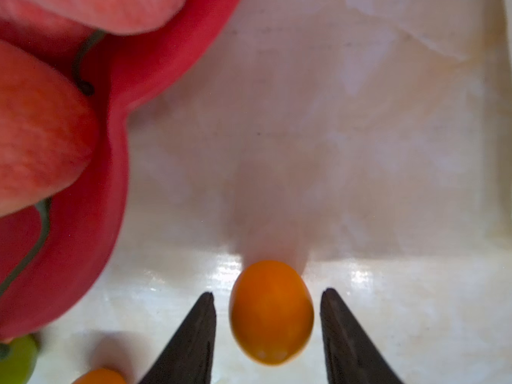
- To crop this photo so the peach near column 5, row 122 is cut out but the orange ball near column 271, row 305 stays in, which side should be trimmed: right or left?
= left
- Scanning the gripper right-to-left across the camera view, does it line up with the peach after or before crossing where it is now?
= after
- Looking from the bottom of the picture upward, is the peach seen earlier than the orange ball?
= no
